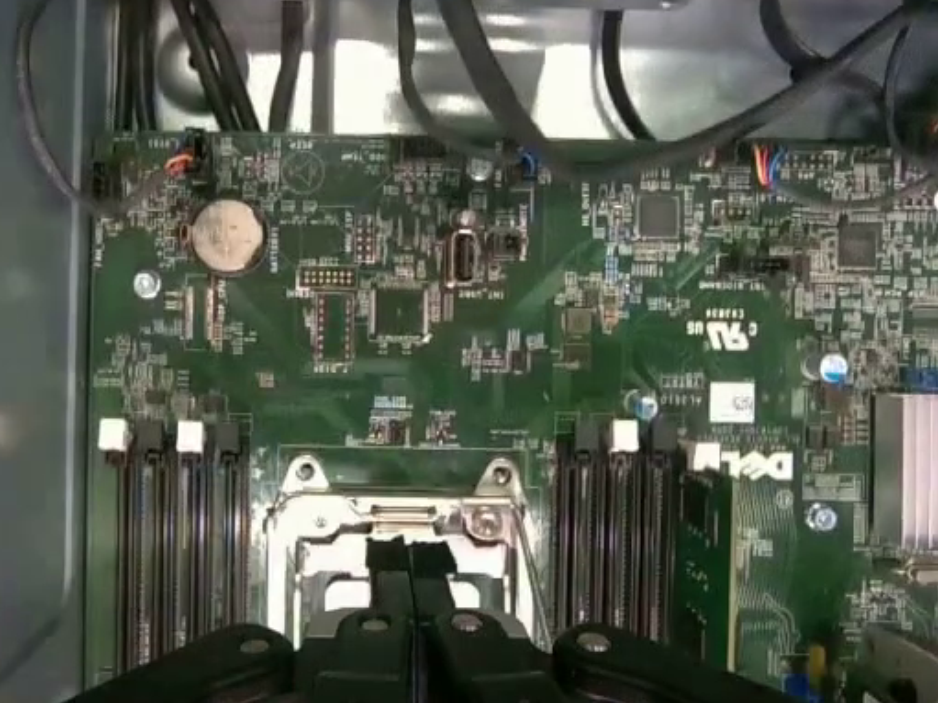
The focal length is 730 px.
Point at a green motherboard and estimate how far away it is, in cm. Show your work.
Position in the image: (619, 386)
Endpoints: (91, 407), (913, 427)
Size in the image = sqrt((913 - 91)**2 + (427 - 407)**2) = 822 px
Actual size ~ 23.0 cm
Distance from the camera = focal length * actual size / size in the image = 730 * 23.0 / 822 = 20.4 cm
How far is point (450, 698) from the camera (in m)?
0.099
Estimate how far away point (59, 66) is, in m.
0.192
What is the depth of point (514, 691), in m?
0.090
